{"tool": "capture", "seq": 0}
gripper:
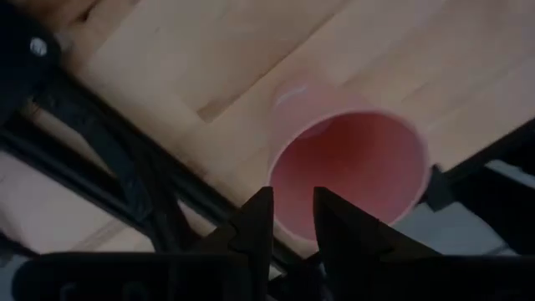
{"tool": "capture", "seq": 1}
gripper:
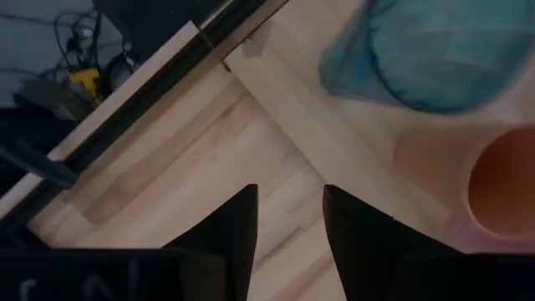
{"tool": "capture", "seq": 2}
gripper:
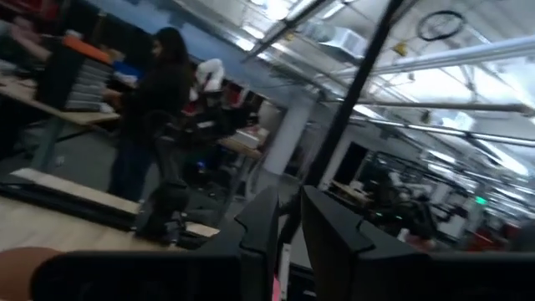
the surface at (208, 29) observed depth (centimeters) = 447
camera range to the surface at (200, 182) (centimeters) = 276
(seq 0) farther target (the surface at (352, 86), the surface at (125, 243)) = surface at (125, 243)
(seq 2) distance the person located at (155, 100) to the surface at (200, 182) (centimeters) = 121
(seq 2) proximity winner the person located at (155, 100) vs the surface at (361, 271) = surface at (361, 271)
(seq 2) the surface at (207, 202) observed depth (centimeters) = 270
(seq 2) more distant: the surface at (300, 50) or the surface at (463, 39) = surface at (300, 50)
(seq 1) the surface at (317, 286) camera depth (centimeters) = 38
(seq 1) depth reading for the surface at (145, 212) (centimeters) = 34
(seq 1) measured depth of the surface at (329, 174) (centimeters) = 31
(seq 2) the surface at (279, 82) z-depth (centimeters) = 509
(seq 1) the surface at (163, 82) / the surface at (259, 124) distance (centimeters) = 12
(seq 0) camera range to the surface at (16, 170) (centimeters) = 23
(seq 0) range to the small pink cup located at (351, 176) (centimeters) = 18
